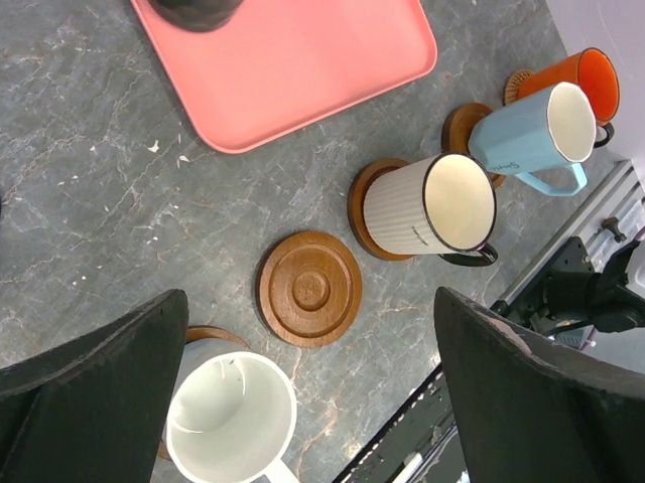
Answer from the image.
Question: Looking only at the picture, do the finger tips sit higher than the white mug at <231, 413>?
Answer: Yes

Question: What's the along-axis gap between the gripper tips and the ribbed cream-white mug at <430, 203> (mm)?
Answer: 198

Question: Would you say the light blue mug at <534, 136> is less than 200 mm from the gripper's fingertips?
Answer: No

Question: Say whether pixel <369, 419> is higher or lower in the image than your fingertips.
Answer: Lower

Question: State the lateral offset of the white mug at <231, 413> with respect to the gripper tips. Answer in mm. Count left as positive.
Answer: +67

